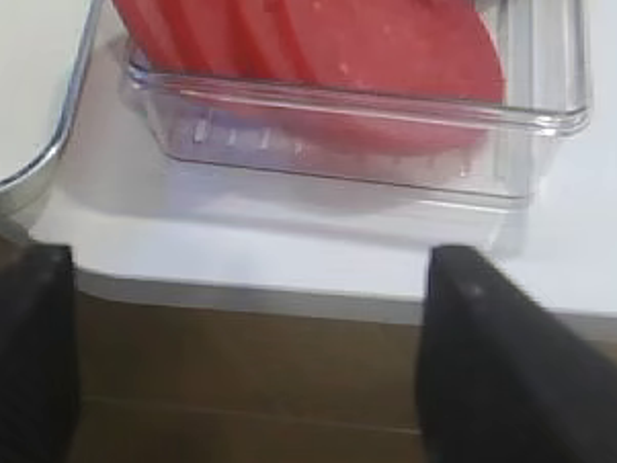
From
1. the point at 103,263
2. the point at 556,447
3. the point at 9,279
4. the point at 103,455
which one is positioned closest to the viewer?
the point at 556,447

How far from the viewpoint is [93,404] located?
112.2 cm

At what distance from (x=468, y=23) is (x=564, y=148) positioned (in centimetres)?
5.3

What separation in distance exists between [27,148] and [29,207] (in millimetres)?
23

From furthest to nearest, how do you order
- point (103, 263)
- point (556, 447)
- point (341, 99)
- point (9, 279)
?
point (103, 263)
point (341, 99)
point (9, 279)
point (556, 447)

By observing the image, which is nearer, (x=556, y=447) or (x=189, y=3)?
(x=556, y=447)

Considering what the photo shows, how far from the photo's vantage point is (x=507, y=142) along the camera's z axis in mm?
317

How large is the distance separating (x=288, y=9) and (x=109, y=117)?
3.00 inches

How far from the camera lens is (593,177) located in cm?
32.6

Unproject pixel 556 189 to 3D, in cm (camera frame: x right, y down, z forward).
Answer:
(7.8, -1.4, 32.4)

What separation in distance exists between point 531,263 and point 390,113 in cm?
6.8

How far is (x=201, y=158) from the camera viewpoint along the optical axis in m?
0.320

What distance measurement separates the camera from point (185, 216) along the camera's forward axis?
31.5 cm

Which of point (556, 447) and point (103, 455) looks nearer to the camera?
point (556, 447)

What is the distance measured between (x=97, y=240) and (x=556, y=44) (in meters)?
0.169

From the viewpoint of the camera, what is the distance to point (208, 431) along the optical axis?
111.1 cm

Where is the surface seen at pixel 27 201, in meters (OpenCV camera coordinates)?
(-0.087, -0.009, 0.307)

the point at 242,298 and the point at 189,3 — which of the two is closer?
the point at 189,3

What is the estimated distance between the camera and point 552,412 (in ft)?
0.270

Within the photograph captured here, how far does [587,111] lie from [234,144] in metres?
0.106

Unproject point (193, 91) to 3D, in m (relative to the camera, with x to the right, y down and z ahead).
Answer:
(-0.033, -0.040, 0.282)

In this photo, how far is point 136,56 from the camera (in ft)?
0.937

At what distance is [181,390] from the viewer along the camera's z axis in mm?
1133
